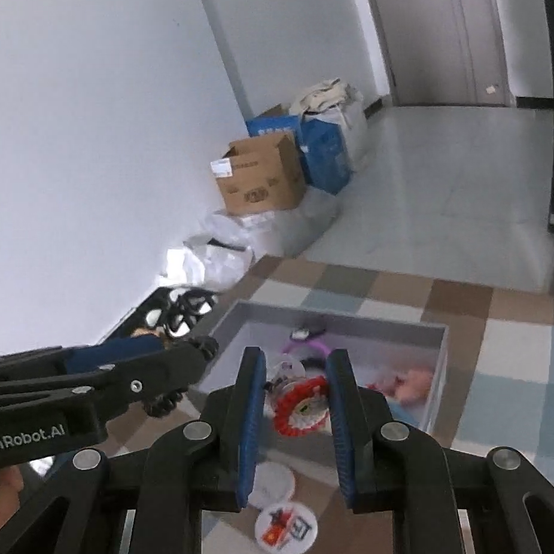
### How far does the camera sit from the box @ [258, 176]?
Around 117.5 centimetres

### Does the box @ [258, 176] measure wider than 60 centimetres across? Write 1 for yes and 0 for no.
0

